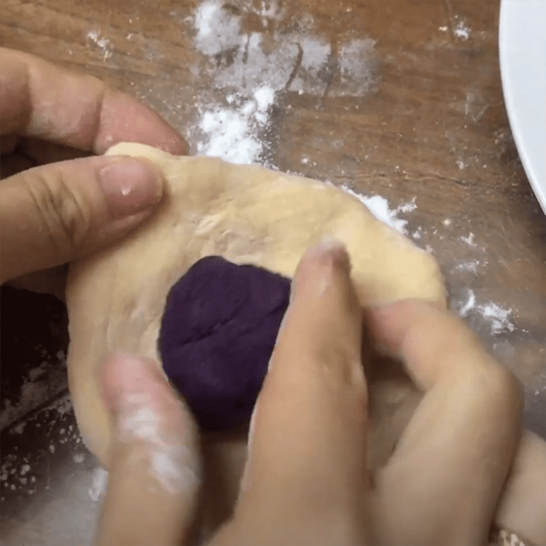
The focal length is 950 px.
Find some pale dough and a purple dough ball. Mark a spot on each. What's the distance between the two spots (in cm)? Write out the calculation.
Pale dough: at (241, 239), depth ≈ 24.1 cm
Purple dough ball: at (222, 338), depth ≈ 22.1 cm
Offset across the image ≈ 2.4 cm
Depth offset = 24.1 − 22.1 = 2.0 cm
Straight-line distance = √(offset across the image² + depth offset²) = √(2.4² + 2.0²) = 3.1 cm
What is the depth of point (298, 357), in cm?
19.7
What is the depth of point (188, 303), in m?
0.225
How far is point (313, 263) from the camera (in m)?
0.211
